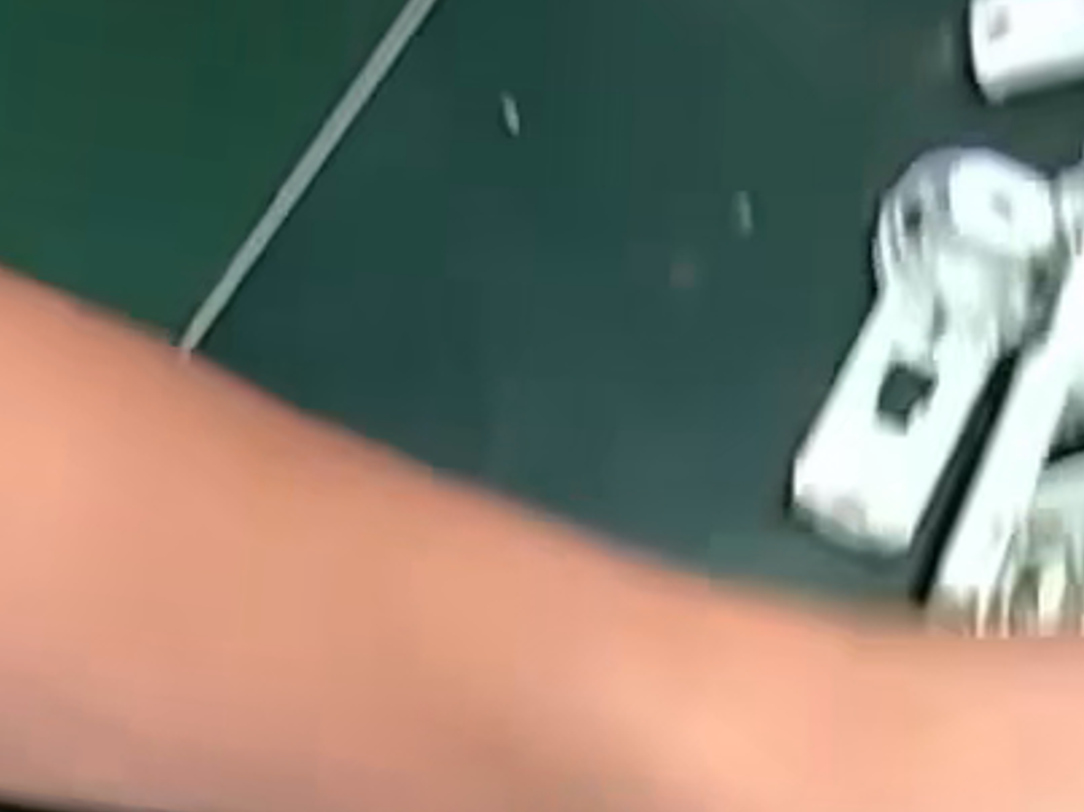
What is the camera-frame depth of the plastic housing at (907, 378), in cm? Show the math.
Edge pixels: (1000, 154), (852, 554)
Actual size parallel to the image plane ≈ 8.9 cm
Size in pixels = √((1000 - 852)² + (554 - 154)²) = 427 px
Focal length ≈ 1790 px
Distance from the camera = focal length · actual size / size in pixels = 1790 · 8.9 / 427 = 37.3 cm
